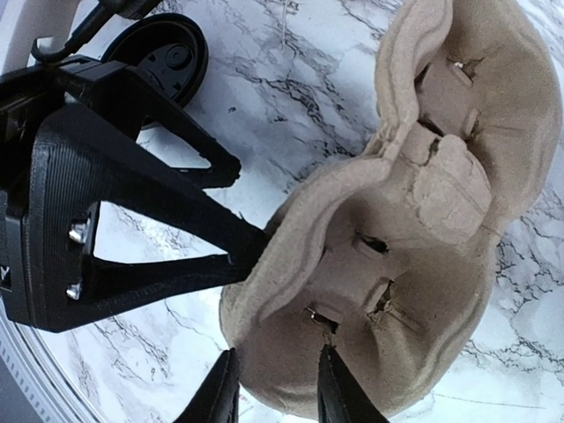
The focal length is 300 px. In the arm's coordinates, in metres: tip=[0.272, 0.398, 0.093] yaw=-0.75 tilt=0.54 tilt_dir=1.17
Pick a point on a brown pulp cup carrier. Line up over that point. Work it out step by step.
Brown pulp cup carrier: at (381, 248)
Where the gripper would land: (288, 340)
Error right in the picture ≈ 0.041 m
Error up in the picture ≈ 0.034 m
Picture right, in the arm's axes = (cos(yaw), sin(yaw)) = (cos(-0.75), sin(-0.75)) = (0.732, -0.682)
Picture up, in the arm's axes = (-sin(yaw), cos(yaw)) = (0.682, 0.732)
Move = error right · picture right + error up · picture up = 0.041 · (0.732, -0.682) + 0.034 · (0.682, 0.732) = (0.053, -0.003) m
Target = tip + move = (0.272, 0.398) + (0.053, -0.003) = (0.325, 0.395) m
Length of the move = √(0.053² + (-0.003)²) = 0.053 m
Already lined up (within 0.02 m)? 0.053 ≥ 0.02, so no
